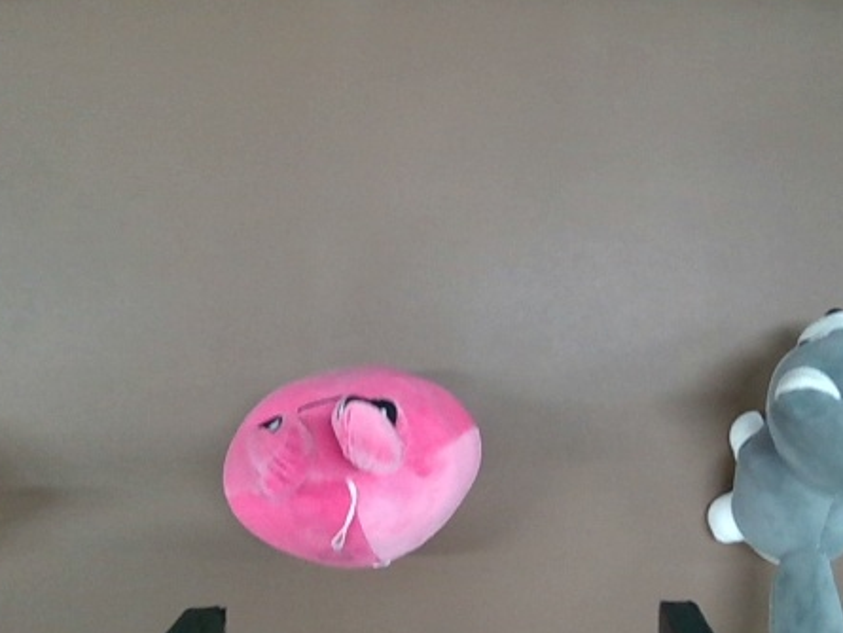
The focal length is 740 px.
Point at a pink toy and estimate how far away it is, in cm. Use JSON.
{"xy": [355, 461], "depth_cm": 44.5}
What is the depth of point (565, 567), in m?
0.630
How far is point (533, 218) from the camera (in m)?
0.633
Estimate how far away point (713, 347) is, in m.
0.634
